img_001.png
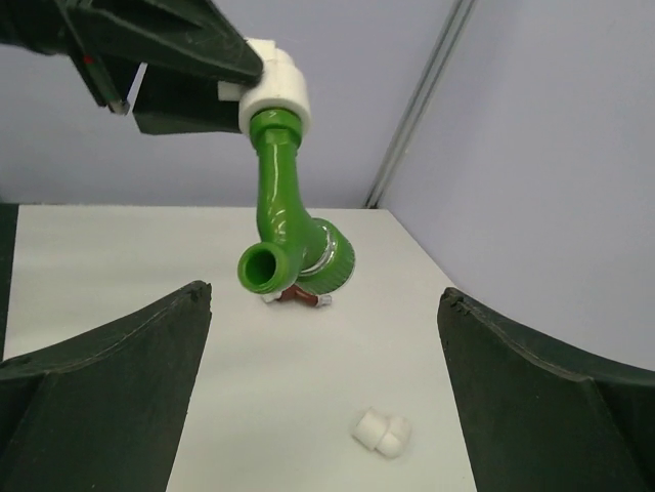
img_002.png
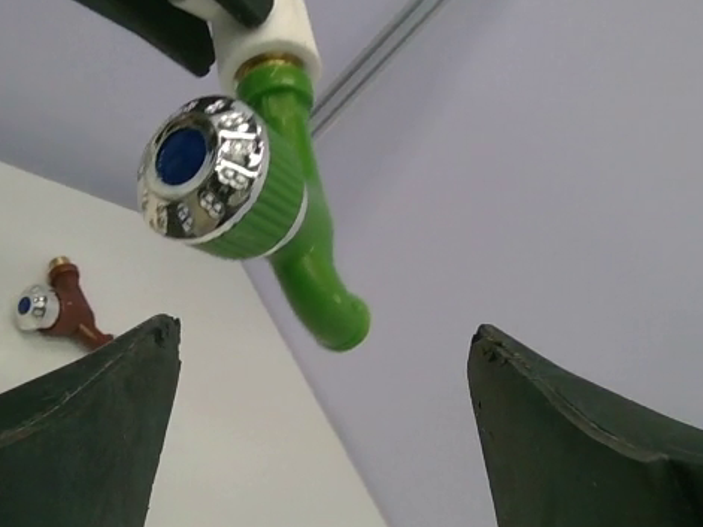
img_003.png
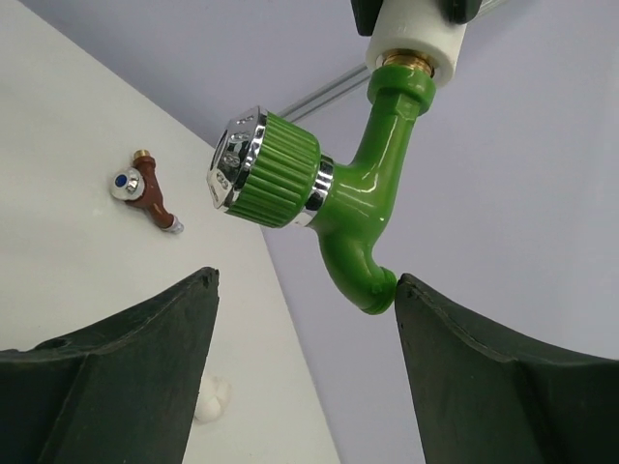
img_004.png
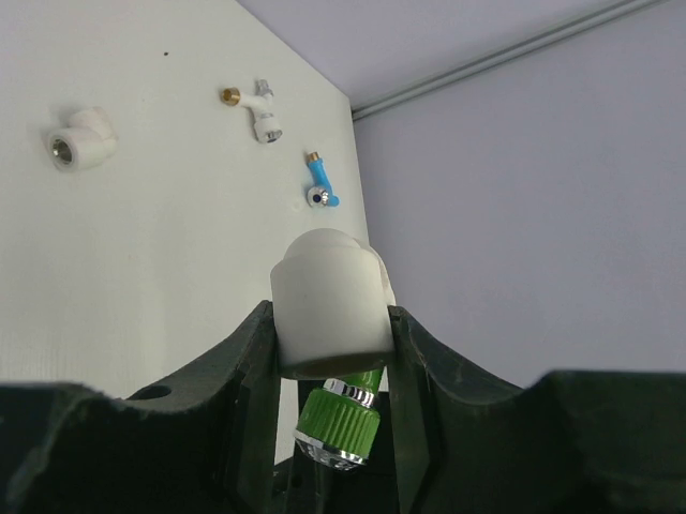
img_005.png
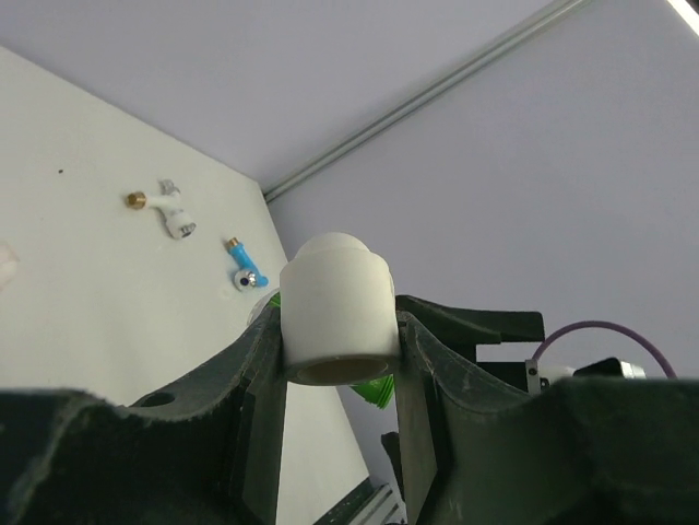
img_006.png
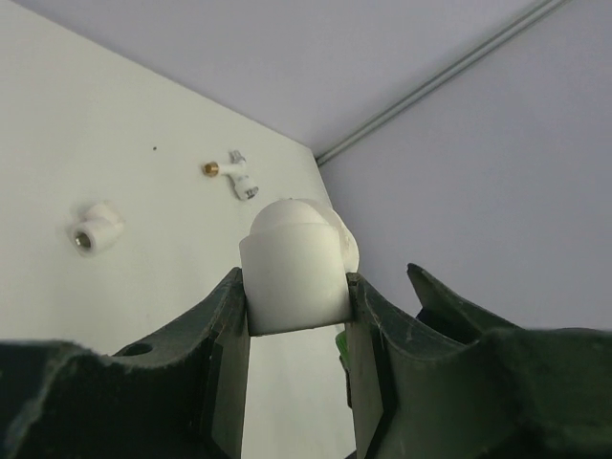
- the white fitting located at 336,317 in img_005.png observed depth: 120 millimeters.
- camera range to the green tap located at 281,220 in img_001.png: 177 millimeters.
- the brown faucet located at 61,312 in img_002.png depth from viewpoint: 472 millimeters.
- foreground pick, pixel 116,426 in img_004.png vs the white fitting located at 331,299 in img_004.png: Pixel 116,426 in img_004.png.
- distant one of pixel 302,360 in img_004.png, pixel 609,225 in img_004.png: Pixel 609,225 in img_004.png.
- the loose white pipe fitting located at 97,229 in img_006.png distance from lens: 400 millimeters.
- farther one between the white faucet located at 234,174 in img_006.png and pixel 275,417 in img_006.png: The white faucet located at 234,174 in img_006.png.
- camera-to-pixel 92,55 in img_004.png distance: 422 millimeters.
